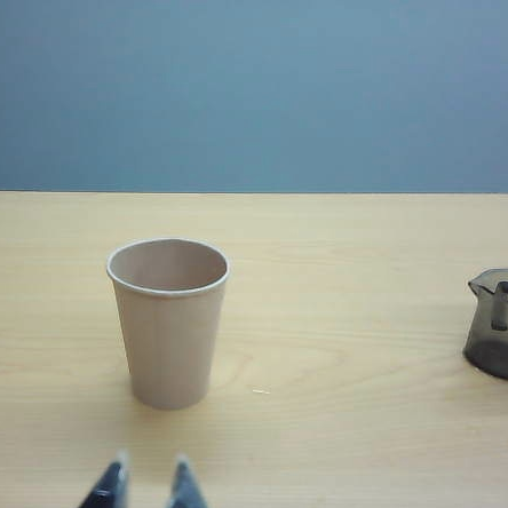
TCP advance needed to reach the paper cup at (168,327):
18.1 centimeters
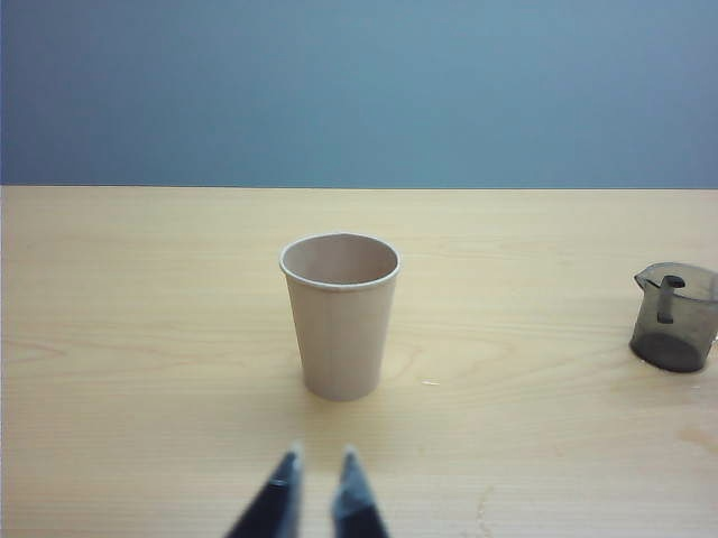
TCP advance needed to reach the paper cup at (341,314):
18.1 centimeters
